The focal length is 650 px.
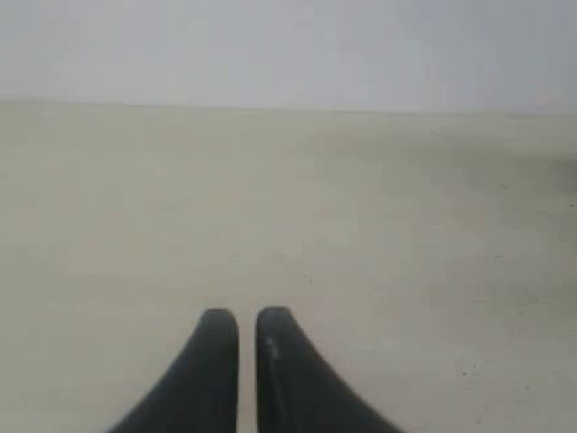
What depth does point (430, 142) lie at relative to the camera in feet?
1.991

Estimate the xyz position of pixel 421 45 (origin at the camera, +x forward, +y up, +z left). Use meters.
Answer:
(0.634, 0.164, -0.127)

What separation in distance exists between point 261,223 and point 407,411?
7.31 inches

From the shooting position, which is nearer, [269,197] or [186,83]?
[269,197]

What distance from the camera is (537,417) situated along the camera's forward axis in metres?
0.341

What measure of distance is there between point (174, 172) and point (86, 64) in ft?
0.588

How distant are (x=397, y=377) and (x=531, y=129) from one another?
0.377 m

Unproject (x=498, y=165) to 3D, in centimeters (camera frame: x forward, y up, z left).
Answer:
(57.5, 4.4, -17.9)

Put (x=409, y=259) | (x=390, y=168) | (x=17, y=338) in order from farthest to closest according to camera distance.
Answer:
(x=390, y=168), (x=409, y=259), (x=17, y=338)

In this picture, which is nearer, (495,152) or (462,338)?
(462,338)

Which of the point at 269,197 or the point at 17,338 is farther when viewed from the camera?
the point at 269,197

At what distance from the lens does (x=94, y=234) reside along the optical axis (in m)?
0.455

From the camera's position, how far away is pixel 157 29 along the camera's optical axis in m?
0.614

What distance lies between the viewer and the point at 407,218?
0.494 meters

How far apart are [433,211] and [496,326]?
127mm

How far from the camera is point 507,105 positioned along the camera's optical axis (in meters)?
0.672

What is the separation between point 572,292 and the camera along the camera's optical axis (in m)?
0.429

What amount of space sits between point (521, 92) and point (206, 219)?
36.9 cm

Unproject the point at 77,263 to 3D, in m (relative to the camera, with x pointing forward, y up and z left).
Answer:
(0.425, -0.031, 0.139)

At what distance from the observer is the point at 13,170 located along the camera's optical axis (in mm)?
524

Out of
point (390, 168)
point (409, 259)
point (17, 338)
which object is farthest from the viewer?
point (390, 168)

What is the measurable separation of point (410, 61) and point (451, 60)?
40 mm

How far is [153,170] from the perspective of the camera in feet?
1.761
